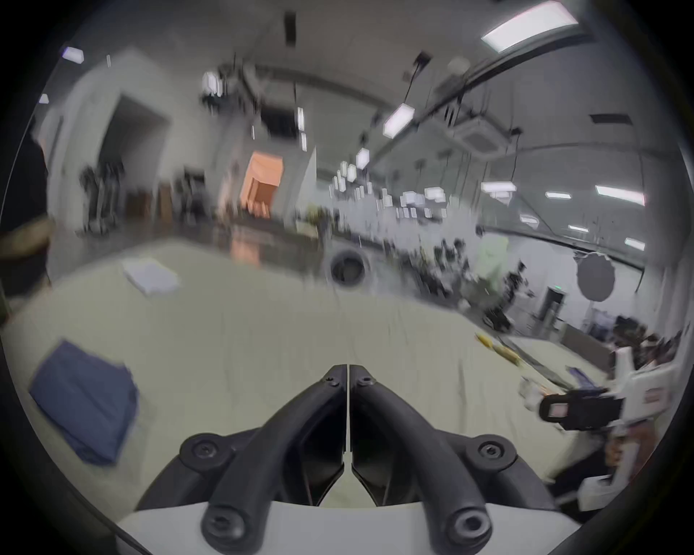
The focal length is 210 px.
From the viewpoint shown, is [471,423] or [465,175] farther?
[465,175]

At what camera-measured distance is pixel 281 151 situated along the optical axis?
5.81 meters

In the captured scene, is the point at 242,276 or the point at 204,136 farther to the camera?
the point at 204,136

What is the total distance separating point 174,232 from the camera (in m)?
2.89

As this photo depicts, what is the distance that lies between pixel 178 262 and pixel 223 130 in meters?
6.77

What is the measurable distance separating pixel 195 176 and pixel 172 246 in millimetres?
5336

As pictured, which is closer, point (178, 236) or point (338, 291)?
point (338, 291)

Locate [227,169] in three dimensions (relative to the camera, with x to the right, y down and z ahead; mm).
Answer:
(-3691, -3345, 5050)

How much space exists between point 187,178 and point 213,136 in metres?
1.77

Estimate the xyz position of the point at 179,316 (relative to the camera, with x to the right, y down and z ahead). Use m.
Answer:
(-0.424, 0.098, 0.397)

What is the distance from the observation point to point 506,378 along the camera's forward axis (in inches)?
24.25

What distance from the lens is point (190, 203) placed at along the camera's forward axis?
14.172ft

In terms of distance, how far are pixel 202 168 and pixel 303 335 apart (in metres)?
6.83

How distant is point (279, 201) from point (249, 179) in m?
1.38

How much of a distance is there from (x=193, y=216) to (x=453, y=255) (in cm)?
725.2

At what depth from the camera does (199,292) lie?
0.54 metres

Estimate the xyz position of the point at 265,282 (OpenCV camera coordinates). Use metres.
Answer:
(-0.348, 0.019, 0.827)

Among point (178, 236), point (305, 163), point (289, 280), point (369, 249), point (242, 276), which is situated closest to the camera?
point (242, 276)

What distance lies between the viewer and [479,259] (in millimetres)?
5355

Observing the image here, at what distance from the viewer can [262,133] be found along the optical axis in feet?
17.81

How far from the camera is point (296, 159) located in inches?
237.14

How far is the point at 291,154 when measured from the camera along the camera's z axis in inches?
233.24

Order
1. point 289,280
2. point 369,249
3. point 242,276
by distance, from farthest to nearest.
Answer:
point 369,249 > point 289,280 > point 242,276
